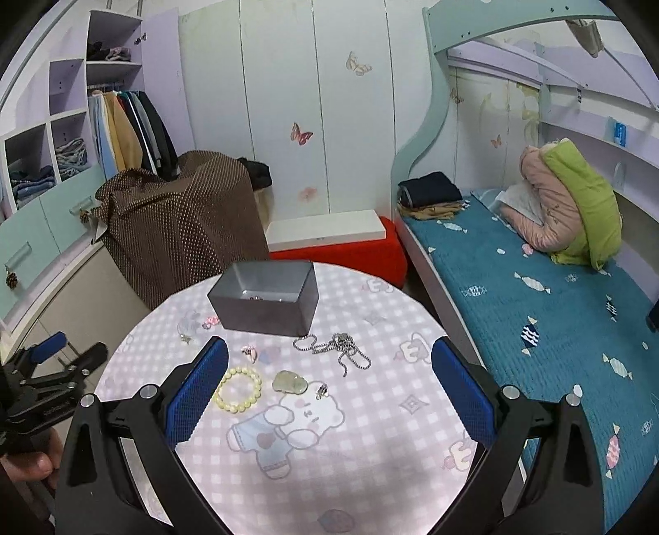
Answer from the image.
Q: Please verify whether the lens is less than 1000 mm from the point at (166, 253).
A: yes
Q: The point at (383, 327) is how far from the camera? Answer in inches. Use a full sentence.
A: Along the camera's viewing axis, the point at (383, 327) is 13.7 in out.
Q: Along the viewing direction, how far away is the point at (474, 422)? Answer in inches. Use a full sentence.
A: In camera coordinates, the point at (474, 422) has a depth of 2.5 in.
